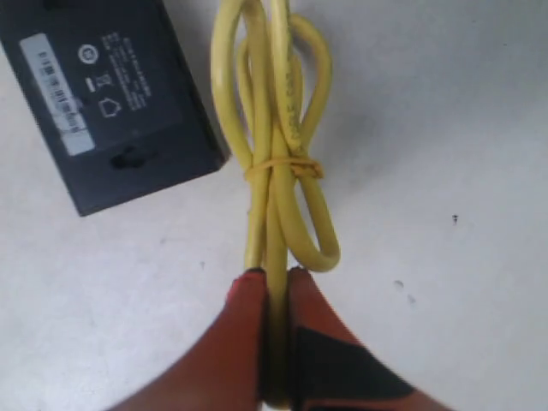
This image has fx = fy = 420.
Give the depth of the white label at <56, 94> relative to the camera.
approx. 14.0 cm
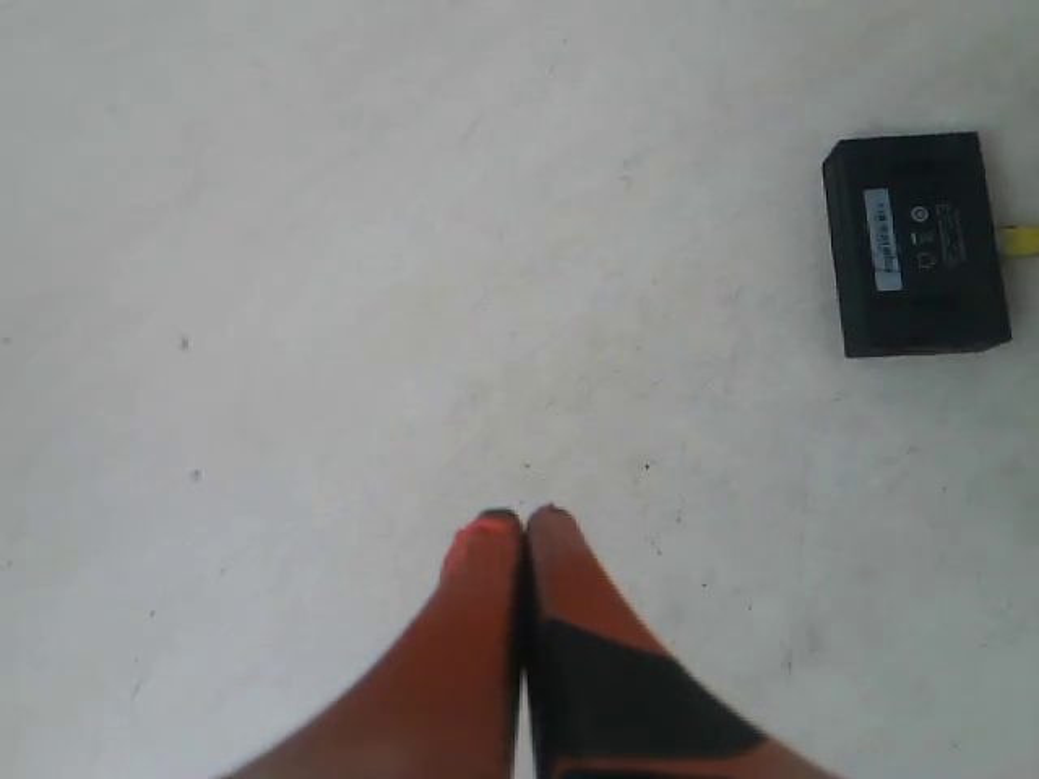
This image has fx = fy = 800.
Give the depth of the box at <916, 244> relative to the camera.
approx. 29.9 cm
